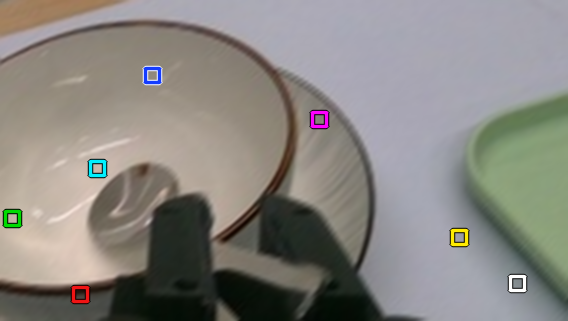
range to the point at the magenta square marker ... 24 cm
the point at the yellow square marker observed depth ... 23 cm
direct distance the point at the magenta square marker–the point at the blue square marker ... 7 cm
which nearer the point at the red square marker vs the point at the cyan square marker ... The point at the red square marker
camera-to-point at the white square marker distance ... 22 cm
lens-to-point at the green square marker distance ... 19 cm
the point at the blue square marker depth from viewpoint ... 21 cm
